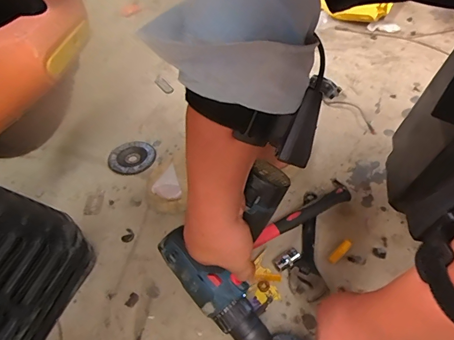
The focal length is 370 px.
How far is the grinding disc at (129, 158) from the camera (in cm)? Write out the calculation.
Endpoints: (107, 163), (156, 153)
Real span ≈ 9.8 cm
Span in the image = sqrt((156 - 107)^2 + (163 - 153)^2) = 50 px
Distance = focal length * real span / span in the image = 370 * 9.8 / 50 = 72.5 cm
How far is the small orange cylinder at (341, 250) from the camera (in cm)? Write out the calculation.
Endpoints: (350, 240), (330, 262)
Real span ≈ 4.7 cm
Span in the image = sqrt((350 - 330)^2 + (262 - 240)^2) = 30 px
Distance = focal length * real span / span in the image = 370 * 4.7 / 30 = 58.0 cm
